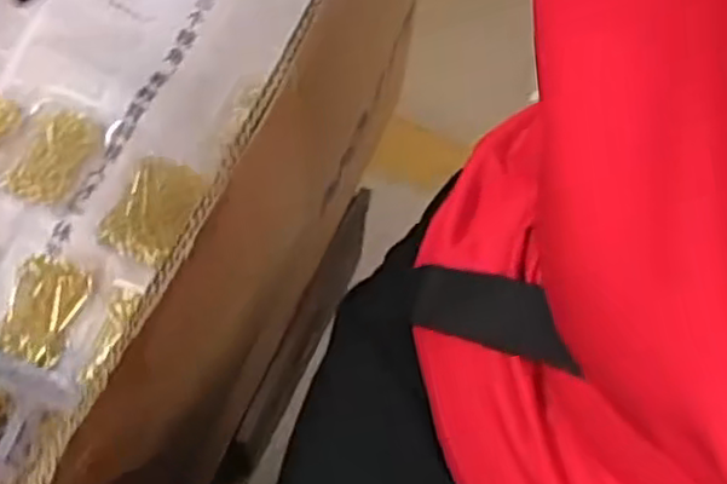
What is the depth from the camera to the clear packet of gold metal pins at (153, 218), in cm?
55.5
